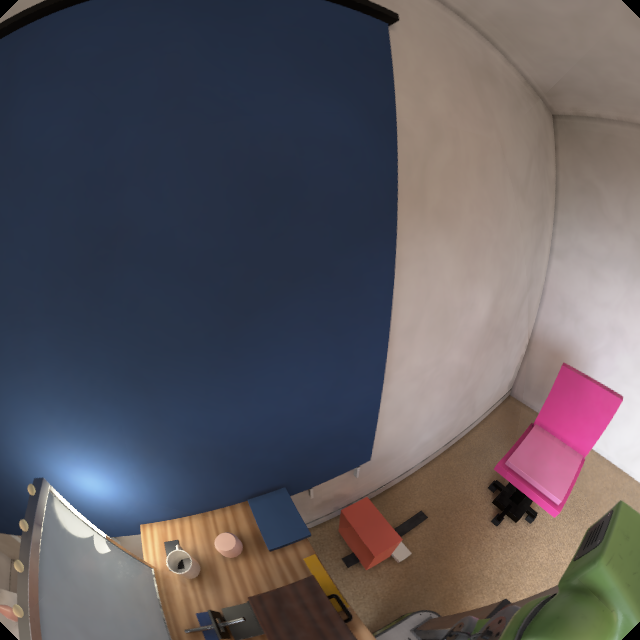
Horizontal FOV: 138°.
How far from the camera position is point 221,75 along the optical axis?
0.399 meters

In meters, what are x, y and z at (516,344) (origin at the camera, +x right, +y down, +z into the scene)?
(1.797, 0.224, 1.956)

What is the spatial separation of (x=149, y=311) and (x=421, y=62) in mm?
1266

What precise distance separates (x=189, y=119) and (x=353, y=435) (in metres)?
1.243

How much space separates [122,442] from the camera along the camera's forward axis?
0.599 m

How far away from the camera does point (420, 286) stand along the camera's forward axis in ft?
3.313

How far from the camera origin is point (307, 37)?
423 millimetres

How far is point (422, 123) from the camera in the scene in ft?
2.414

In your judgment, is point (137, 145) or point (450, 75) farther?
point (450, 75)

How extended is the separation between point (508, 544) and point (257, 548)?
170.5cm

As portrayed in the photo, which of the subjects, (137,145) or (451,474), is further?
(451,474)

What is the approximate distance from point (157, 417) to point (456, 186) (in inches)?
54.27

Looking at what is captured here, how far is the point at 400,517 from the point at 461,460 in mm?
766

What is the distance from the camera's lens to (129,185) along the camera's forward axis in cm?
41.7

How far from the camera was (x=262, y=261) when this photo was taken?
0.635m

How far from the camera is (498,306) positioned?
1.462 metres

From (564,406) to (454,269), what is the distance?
129.0cm

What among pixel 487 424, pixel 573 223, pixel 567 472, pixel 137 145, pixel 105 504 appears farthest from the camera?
pixel 487 424

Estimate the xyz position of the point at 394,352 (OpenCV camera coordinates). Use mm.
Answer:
(313, 136, 1077)

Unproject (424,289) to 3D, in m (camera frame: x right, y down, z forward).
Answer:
(0.430, -0.125, 1.028)

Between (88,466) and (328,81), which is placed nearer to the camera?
(328,81)

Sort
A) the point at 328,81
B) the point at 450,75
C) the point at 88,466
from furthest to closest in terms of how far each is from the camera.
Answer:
the point at 450,75, the point at 88,466, the point at 328,81

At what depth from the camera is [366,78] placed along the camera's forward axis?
543 millimetres
